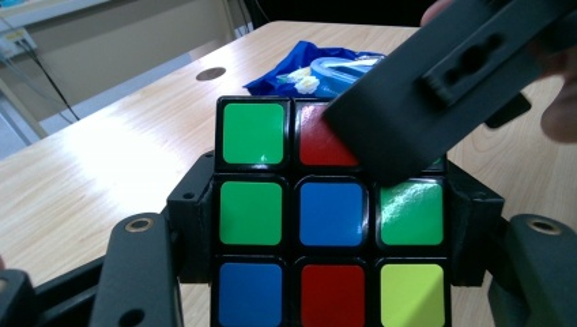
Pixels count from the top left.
Can you tell how far the spot at pixel (342, 258) is from the camera? [centimeters] Answer in a sentence. -> It's roughly 7.5cm from the lens.
Camera-to-spot at pixel (302, 290) range? [centimeters] Answer in a sentence. -> Its depth is about 7.6cm.
In this photo, does the spot at pixel (51, 82) lie less than 61cm from the point the shot was taken from? -> no
Does the spot at pixel (121, 157) appear deeper in the image than the spot at pixel (53, 236)? -> yes
How distant is the spot at pixel (53, 236) from the spot at pixel (121, 157)? [centimeters] Tell me briefly. -> About 10.5cm.
